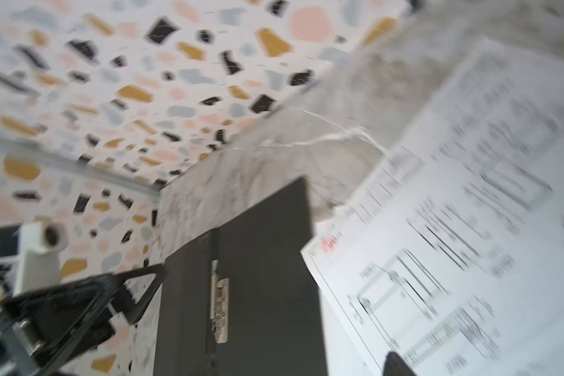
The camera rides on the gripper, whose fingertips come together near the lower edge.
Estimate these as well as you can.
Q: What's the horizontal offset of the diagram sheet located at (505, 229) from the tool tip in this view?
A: Roughly 17.3cm right.
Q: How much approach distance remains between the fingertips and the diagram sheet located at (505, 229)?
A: Roughly 12.5cm.
